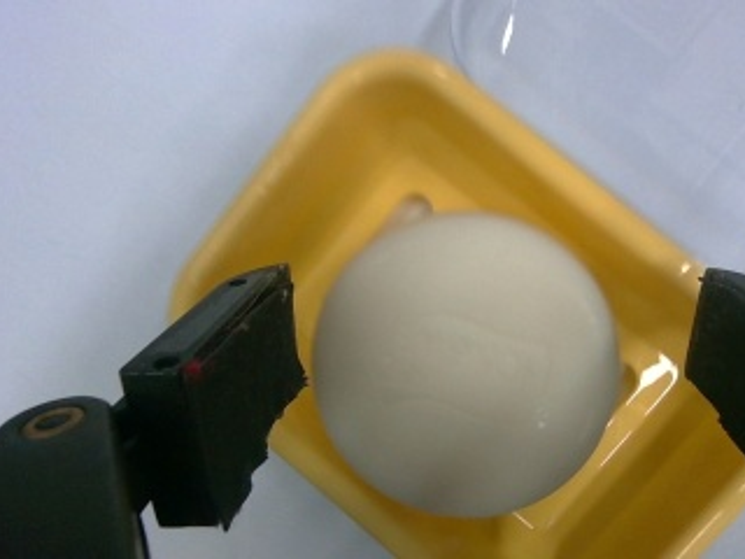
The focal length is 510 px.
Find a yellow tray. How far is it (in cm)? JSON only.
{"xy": [401, 136], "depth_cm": 13.1}
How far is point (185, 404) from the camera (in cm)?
6.1
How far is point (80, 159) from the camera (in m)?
0.156
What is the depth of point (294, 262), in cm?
13.7
